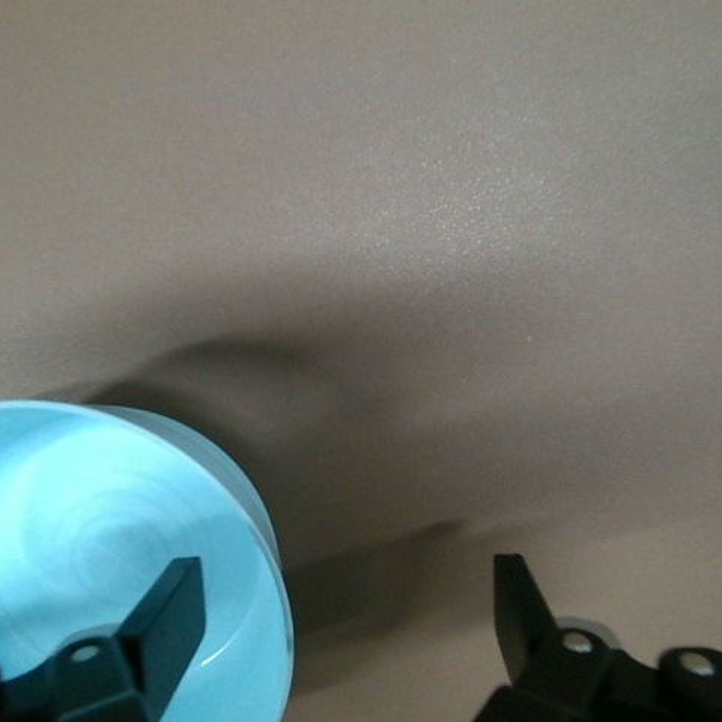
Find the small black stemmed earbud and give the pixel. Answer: Can't see any small black stemmed earbud
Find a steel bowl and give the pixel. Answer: Not in the image
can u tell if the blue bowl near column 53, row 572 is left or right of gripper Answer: left
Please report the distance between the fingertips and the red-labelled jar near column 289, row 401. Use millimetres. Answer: Not in frame
